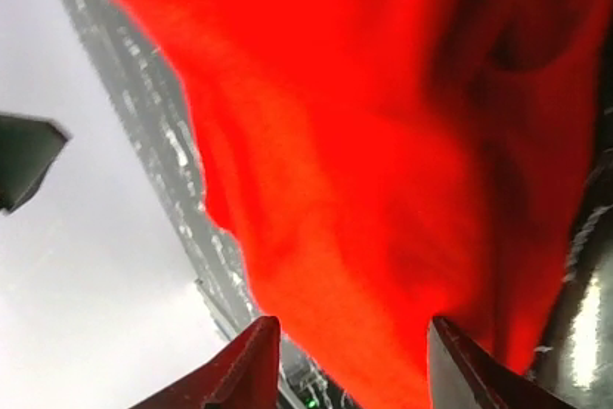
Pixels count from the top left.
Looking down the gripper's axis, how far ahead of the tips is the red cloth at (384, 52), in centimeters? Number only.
2.0
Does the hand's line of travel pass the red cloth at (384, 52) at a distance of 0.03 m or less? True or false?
false
